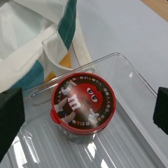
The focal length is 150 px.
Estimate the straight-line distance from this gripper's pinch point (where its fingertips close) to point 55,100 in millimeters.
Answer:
48

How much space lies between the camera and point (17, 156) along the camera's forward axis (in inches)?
7.46

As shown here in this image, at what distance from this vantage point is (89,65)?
17.8cm

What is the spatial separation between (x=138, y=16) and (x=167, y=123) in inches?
12.54

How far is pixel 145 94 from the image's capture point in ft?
0.819

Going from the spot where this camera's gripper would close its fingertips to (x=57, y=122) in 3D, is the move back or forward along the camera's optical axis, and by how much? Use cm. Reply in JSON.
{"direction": "forward", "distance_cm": 3.1}

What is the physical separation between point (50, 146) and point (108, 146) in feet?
0.255

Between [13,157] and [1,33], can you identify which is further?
[1,33]

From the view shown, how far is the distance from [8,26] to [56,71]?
20.1 centimetres

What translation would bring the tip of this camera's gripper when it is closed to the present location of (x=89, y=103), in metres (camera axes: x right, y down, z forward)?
(0.002, 0.010, 0.035)

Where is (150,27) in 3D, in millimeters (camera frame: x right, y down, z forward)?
(142, -120, 330)

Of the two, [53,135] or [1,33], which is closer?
[53,135]

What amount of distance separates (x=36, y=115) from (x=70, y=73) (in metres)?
0.088

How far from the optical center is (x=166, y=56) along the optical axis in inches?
11.53

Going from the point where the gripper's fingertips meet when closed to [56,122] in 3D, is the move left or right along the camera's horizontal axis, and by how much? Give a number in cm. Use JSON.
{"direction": "left", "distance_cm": 2.9}

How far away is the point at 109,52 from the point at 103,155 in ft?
0.583

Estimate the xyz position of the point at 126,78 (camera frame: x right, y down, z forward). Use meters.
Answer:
(0.072, -0.010, 0.263)

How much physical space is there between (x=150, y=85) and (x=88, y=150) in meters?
0.148

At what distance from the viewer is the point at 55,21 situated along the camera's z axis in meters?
0.259

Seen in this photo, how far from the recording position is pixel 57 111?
0.144 meters

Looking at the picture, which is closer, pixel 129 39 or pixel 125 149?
pixel 125 149

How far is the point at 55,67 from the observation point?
17.5 centimetres

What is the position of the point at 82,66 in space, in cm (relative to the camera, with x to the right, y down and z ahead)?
(-0.1, -2.0, 17.4)

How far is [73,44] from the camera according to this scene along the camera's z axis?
0.943 feet

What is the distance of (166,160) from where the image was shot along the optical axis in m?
0.203

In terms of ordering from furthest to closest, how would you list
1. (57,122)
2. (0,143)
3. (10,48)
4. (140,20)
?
(140,20), (10,48), (57,122), (0,143)

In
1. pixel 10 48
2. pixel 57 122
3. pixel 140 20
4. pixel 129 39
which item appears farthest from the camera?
pixel 140 20
